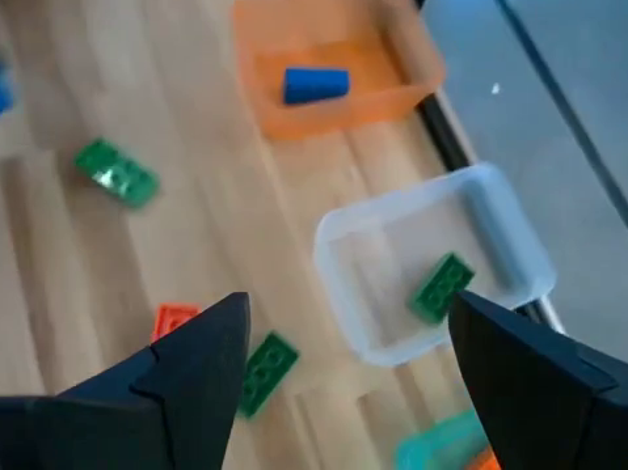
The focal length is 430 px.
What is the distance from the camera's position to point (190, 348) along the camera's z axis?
0.074m

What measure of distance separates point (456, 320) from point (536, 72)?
6.653 ft

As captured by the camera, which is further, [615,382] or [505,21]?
[505,21]

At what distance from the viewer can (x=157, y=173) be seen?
385 mm

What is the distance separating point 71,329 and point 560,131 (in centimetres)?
187.1

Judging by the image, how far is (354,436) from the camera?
0.352 meters

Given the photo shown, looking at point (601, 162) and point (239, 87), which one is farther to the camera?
point (601, 162)

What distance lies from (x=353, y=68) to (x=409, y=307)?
0.268m

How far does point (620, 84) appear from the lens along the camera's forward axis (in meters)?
1.868

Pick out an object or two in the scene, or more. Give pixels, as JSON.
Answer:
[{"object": "clear plastic bin", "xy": [393, 267]}]

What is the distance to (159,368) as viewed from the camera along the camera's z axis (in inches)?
2.65

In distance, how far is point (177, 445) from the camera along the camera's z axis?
0.065 m

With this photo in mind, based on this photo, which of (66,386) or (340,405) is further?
(340,405)

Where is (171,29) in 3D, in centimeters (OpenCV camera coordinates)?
(-14.8, -21.3, 43.7)

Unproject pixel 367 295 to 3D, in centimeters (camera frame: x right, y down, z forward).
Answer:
(5.0, 5.6, 39.3)

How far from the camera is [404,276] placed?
406 millimetres

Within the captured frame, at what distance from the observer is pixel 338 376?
36.5 cm

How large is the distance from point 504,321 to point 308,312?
299 millimetres
